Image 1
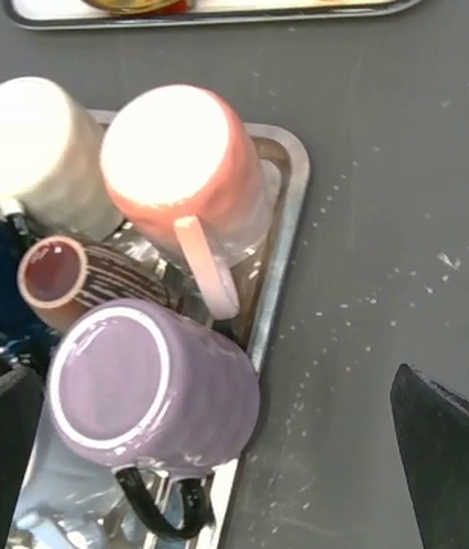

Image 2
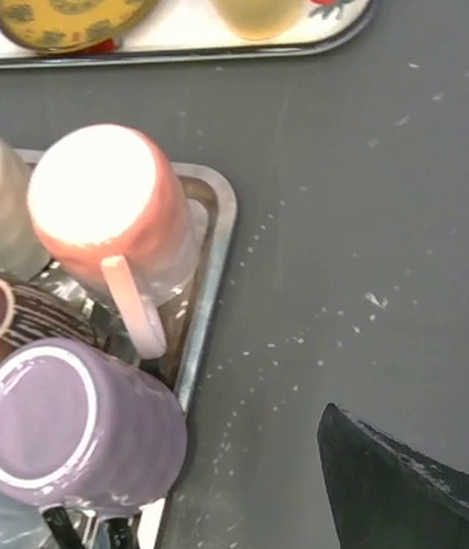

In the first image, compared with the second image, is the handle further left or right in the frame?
right
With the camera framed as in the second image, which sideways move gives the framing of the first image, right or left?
left
